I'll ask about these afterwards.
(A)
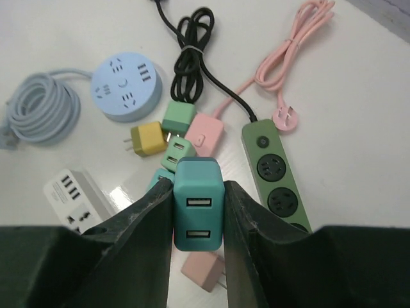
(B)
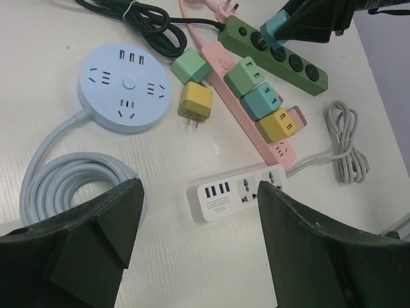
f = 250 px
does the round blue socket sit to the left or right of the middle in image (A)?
left

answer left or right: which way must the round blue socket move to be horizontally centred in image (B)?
right

